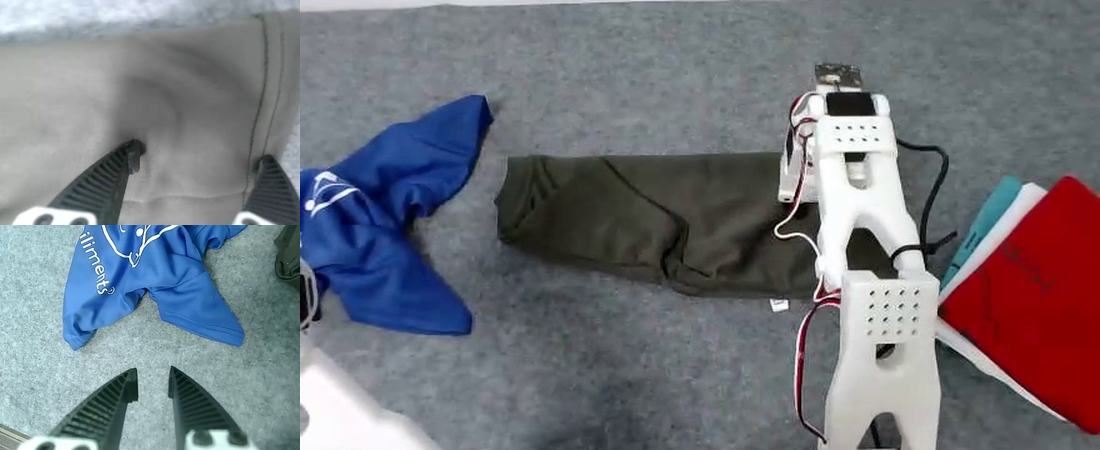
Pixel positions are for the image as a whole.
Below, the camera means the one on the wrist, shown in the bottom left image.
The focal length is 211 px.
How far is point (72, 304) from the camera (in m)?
0.29
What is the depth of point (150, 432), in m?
0.29
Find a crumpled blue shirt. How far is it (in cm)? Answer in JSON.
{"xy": [154, 271], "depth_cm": 23.4}
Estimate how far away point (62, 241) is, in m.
0.34
